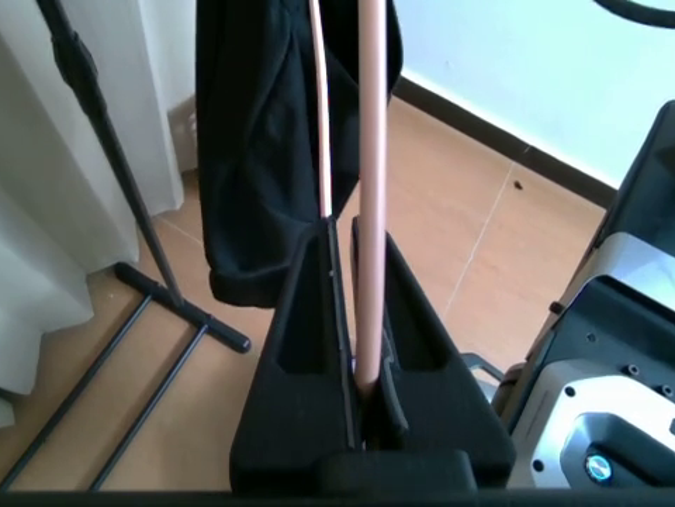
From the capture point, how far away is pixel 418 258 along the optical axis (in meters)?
1.322

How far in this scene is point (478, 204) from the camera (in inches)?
56.70

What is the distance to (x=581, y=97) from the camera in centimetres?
127.2

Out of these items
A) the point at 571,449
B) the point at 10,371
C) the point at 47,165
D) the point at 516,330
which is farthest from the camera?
the point at 516,330

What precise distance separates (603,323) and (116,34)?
0.786 metres

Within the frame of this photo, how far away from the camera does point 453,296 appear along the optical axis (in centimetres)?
128.2

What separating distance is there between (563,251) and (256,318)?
0.928 metres

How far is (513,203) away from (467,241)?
224 millimetres

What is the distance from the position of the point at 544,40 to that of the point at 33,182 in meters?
1.217

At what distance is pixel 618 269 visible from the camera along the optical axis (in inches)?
13.73

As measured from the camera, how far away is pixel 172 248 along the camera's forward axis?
1.197 m

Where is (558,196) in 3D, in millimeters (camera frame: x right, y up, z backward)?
(702, 183, -1501)

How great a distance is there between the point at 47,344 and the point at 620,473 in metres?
1.159

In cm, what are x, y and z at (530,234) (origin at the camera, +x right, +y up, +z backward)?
(57.9, 5.9, -141.6)

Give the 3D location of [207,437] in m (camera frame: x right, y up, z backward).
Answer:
(-0.297, -0.416, -1.022)

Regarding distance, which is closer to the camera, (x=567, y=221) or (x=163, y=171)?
(x=163, y=171)

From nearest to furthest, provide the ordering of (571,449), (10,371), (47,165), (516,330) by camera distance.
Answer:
(571,449), (47,165), (10,371), (516,330)

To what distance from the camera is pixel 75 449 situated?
0.970m

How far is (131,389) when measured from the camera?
3.424 feet

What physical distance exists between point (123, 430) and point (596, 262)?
1.013 meters

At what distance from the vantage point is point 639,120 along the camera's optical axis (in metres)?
1.255

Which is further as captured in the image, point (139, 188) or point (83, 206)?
point (139, 188)

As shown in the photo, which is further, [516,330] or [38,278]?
[516,330]
